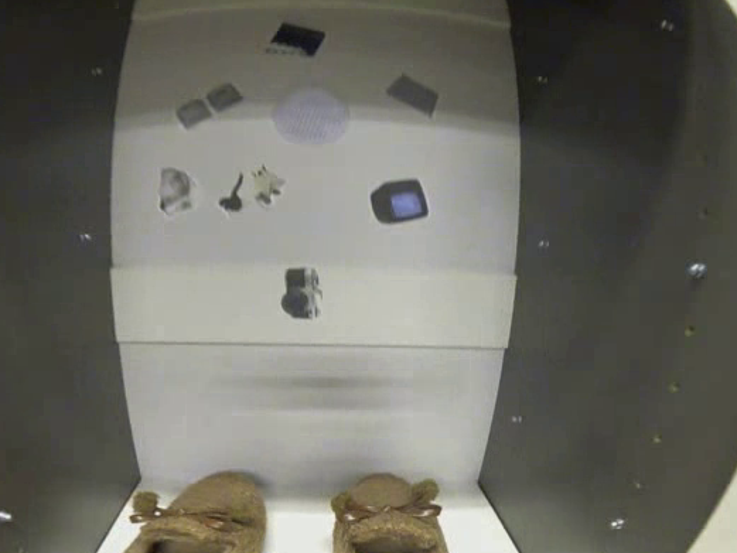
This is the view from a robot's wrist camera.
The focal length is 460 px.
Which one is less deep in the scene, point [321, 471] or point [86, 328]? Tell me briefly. Point [86, 328] is closer.
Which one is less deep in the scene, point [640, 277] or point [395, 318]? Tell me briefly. Point [640, 277] is closer.
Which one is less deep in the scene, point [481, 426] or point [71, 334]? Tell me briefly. Point [71, 334] is closer.
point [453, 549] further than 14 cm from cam Yes.
